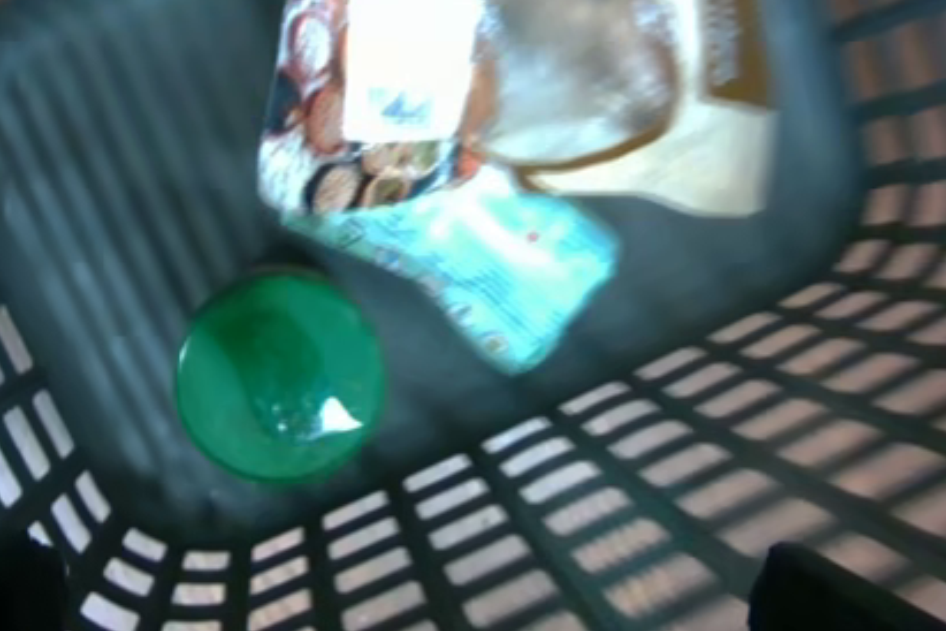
forward gap from the jaw tips along the gripper's axis to the green-lidded jar at (284, 388)	12.5 centimeters
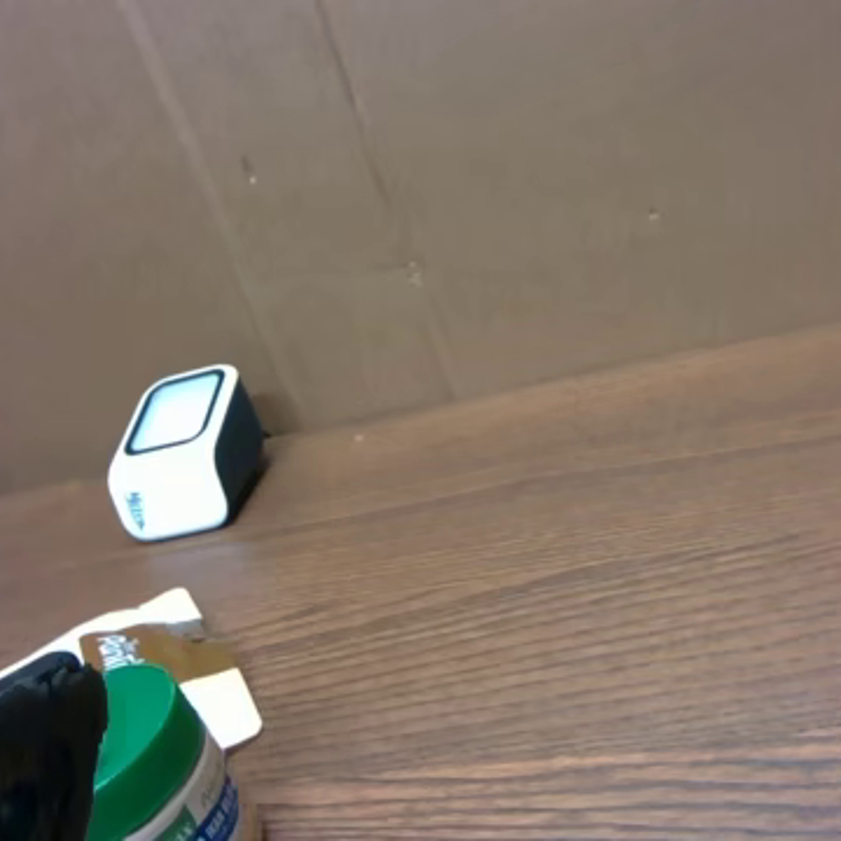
forward gap from the jaw tips along the gripper's axis to the green-lidded jar at (164, 790)	10.6 centimeters
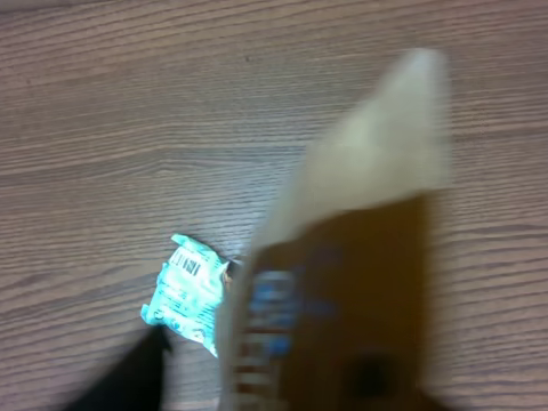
forward gap from the jaw tips along the gripper's axis to the teal pouch at (190, 290)	17.9 centimeters
